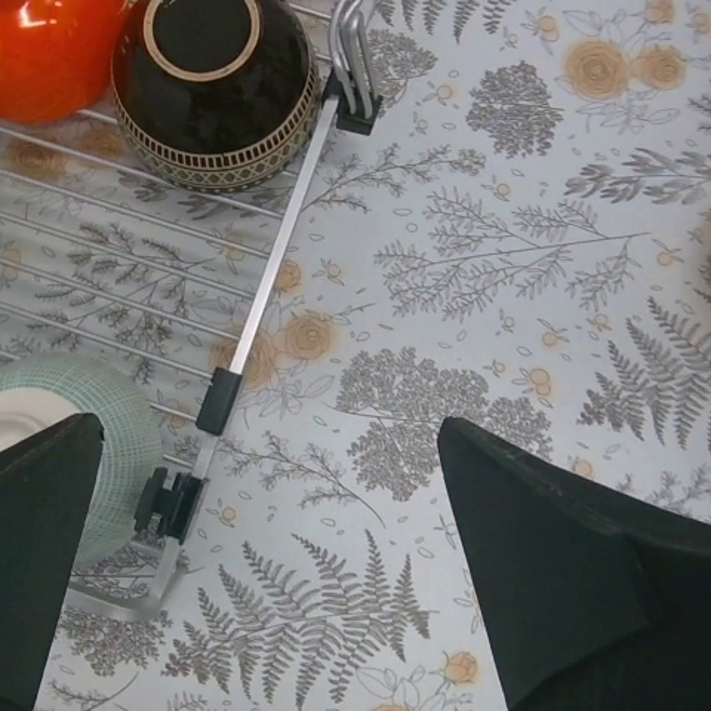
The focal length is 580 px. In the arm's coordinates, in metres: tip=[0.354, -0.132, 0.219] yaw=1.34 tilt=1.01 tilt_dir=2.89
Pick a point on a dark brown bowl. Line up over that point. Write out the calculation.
Dark brown bowl: pixel (215, 77)
Going straight down, the gripper lands at: (264, 435)
Error right in the image ≈ -0.023 m
Error up in the image ≈ 0.156 m
Image right, in the arm's axes = (cos(yaw), sin(yaw)) = (cos(1.34), sin(1.34)) = (0.229, 0.973)
Image up, in the arm's axes = (-sin(yaw), cos(yaw)) = (-0.973, 0.229)
Move = error right × image right + error up × image up = -0.023 × (0.229, 0.973) + 0.156 × (-0.973, 0.229) = (-0.157, 0.013) m
New position = tip + move = (0.354, -0.132) + (-0.157, 0.013) = (0.197, -0.119) m
Distance to move = √((-0.157)² + 0.013²) = 0.158 m
Lined up to begin with (within 0.02 m)? 0.158 ≥ 0.02, so no
